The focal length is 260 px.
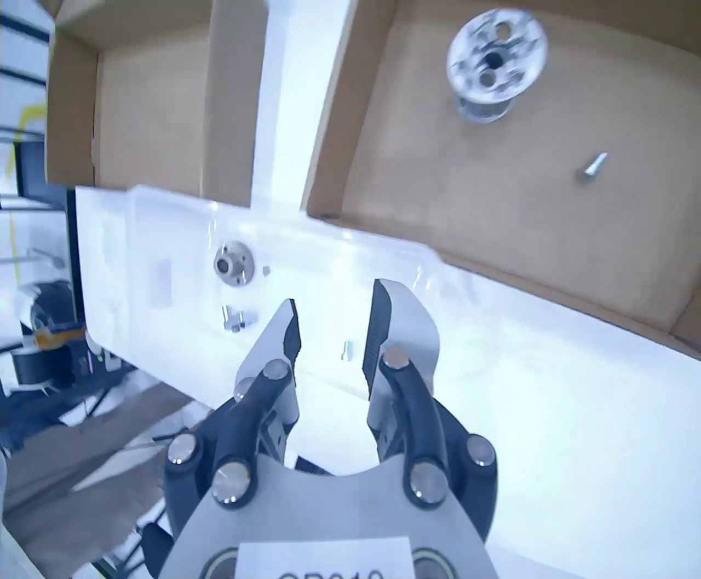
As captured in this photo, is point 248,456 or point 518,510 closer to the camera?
point 248,456

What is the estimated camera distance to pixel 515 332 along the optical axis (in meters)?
0.242

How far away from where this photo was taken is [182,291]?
382mm

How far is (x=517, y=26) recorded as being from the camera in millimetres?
150

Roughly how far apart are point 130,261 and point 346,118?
406mm

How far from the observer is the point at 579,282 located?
0.211 m

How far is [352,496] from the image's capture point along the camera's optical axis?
2.24 inches

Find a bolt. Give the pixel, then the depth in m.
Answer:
(593, 163), 0.191 m

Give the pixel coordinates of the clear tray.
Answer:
[315,274]

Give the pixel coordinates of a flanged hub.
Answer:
(234, 265)

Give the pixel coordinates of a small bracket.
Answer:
(239, 318)

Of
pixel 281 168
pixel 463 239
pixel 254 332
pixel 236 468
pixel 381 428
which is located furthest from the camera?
pixel 254 332

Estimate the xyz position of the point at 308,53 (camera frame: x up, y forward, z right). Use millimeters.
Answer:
(241, 254, -35)

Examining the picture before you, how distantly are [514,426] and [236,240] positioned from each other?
373 millimetres

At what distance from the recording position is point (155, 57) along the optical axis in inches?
12.79

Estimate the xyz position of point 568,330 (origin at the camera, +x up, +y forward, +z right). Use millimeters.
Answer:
(-36, 225, 201)

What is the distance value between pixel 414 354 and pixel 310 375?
0.862ft

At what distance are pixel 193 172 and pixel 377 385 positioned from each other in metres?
0.373

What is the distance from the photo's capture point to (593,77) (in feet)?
0.597

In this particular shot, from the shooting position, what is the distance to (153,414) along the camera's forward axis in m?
0.831

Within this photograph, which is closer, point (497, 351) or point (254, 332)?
point (497, 351)
